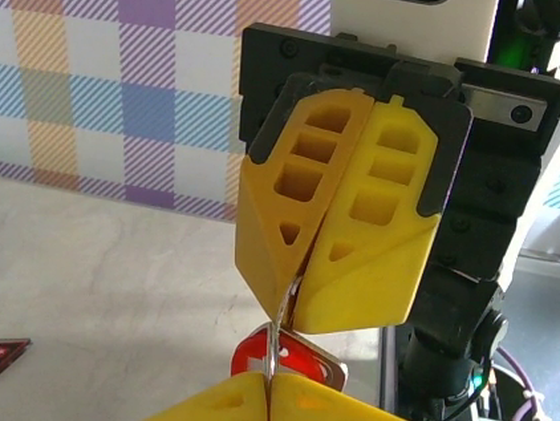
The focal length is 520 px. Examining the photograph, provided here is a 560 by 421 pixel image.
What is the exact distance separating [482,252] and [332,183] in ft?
0.260

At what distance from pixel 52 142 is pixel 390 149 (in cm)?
85.2

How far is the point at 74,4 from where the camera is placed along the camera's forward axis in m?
0.753

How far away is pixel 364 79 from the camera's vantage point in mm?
155

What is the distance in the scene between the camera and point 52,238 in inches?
27.35

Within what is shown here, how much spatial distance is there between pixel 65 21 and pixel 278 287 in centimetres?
78.9

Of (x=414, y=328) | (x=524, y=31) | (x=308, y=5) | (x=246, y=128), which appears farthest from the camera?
(x=308, y=5)

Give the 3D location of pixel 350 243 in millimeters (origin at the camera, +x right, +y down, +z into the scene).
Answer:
(16, 7, 117)

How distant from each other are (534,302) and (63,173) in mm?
761

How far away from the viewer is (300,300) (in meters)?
0.113

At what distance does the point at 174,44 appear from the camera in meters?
0.753

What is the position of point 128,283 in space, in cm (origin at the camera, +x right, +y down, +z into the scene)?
(-18.5, 8.9, 62.8)

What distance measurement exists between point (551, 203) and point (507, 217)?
0.649 metres

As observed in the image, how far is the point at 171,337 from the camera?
1.826ft

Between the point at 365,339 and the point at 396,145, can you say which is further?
the point at 365,339

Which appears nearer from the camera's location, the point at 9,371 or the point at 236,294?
the point at 9,371

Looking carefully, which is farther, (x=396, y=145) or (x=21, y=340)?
(x=21, y=340)

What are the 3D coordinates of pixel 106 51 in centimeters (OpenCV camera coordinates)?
(-26.2, -24.1, 77.8)

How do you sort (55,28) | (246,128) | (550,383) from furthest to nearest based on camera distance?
(55,28)
(550,383)
(246,128)

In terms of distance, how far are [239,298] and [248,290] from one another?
0.020m

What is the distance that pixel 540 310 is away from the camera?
666mm

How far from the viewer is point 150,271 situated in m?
0.655

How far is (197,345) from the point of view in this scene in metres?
0.550
